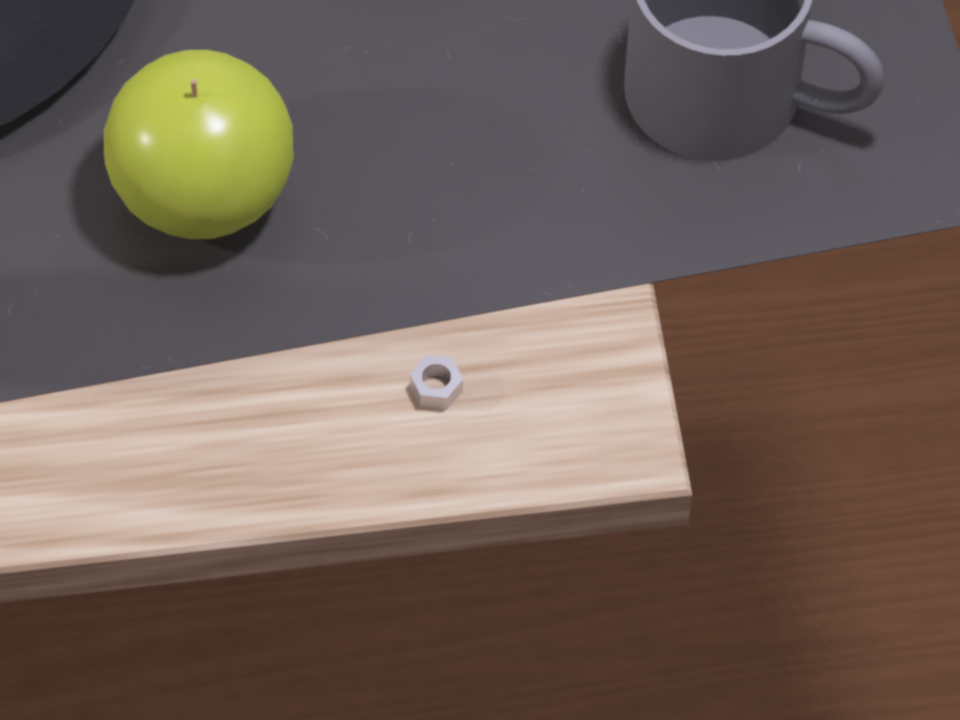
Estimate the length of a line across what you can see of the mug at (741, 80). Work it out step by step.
Physical size ≈ 11.4 cm
Endpoints: (624, 80), (883, 80)
Apparent size = 883 − 624 = 259 px
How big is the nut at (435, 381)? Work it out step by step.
Physical size ≈ 2.2 cm
Endpoints: (410, 379), (462, 385)
Apparent size = √((462 − 410)² + (385 − 379)²) = 52 px
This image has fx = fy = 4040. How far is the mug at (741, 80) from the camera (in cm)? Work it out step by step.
Depth = focal length × physical size ÷ apparent size = 4040 × 11.4 ÷ 259 = 177.8 cm
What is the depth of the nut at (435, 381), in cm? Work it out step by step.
Depth = focal length × physical size ÷ apparent size = 4040 × 2.2 ÷ 52 = 170.9 cm
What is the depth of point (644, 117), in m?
1.742
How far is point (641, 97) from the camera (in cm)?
173.4
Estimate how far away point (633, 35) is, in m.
1.712
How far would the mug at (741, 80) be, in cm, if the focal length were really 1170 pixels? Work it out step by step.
Depth = focal length × physical size ÷ apparent size = 1170 × 11.4 ÷ 259 = 51.5 cm
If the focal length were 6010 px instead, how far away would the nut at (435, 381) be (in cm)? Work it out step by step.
Depth = focal length × physical size ÷ apparent size = 6010 × 2.2 ÷ 52 = 254.3 cm
